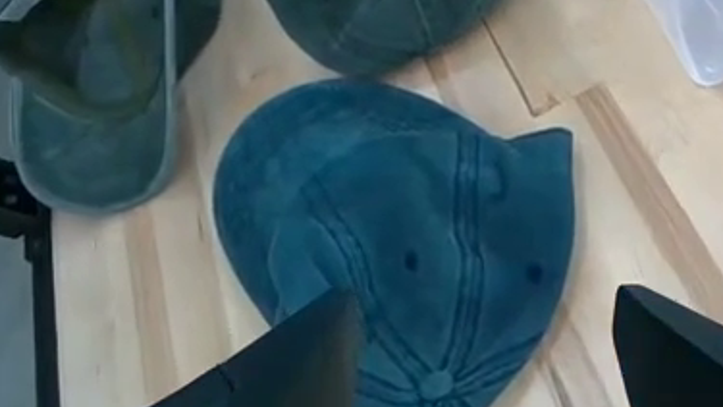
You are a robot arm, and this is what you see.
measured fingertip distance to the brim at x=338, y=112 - 282 millimeters.
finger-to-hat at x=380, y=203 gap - 223 millimeters.
